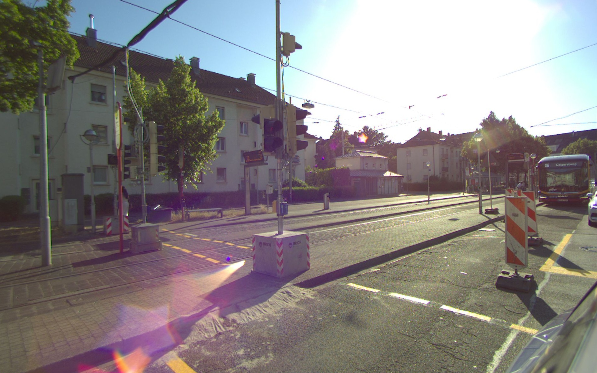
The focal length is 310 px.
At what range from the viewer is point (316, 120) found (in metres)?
18.4

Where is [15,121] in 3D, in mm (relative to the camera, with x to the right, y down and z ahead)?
(-17690, -3765, 19570)

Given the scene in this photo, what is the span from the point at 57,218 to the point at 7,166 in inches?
432

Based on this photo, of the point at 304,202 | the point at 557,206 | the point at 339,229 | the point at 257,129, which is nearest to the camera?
the point at 339,229

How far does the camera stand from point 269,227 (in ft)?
37.5

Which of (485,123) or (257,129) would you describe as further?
(485,123)

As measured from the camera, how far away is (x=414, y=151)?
2865 inches

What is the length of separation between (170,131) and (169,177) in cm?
202

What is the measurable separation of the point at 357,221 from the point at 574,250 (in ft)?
23.9

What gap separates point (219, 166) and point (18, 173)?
47.8 feet

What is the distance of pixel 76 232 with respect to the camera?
1098cm

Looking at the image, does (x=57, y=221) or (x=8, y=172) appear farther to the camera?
(x=8, y=172)

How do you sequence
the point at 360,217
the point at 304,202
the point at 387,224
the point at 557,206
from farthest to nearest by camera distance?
the point at 304,202, the point at 557,206, the point at 360,217, the point at 387,224

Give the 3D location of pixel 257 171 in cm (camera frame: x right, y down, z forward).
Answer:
(-398, -117, 3309)

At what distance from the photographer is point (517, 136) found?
57.4 metres

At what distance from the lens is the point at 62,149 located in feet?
71.3

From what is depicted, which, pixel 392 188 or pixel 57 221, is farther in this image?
pixel 392 188

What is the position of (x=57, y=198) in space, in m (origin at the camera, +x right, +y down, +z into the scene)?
(-9.55, 0.61, 12.45)

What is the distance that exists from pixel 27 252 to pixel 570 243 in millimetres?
13653

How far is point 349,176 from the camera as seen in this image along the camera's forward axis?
136 feet

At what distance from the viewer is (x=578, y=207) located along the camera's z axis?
56.8ft

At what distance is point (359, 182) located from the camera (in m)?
42.4

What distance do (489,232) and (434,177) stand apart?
2507 inches
